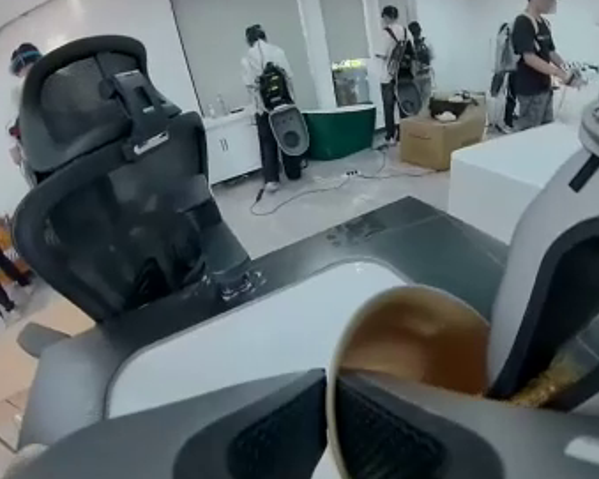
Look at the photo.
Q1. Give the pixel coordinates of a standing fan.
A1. I don't see any standing fan in this image.

